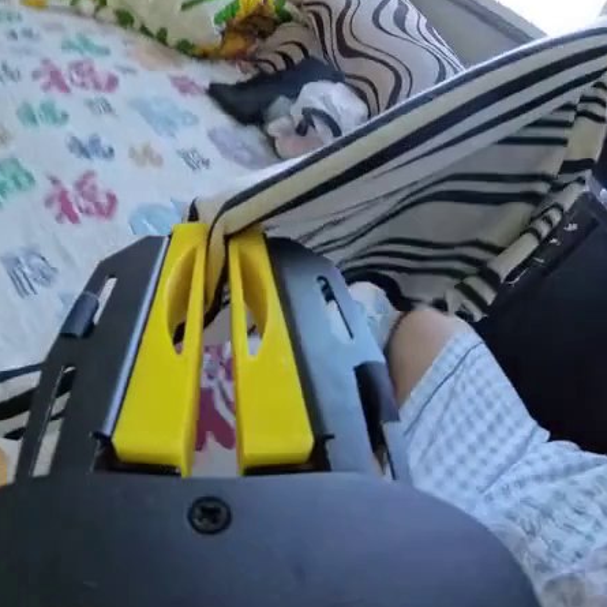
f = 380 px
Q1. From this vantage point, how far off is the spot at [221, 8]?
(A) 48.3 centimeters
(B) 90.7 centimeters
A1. (B)

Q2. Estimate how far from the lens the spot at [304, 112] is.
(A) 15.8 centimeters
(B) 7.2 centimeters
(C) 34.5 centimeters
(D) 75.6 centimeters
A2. (D)

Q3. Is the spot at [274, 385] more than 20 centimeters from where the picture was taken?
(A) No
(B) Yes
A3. (A)

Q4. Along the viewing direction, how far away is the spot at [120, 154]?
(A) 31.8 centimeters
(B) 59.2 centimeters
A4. (B)

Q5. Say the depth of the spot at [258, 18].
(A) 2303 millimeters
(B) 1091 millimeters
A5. (B)

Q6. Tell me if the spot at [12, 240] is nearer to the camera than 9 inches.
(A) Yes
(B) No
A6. (B)

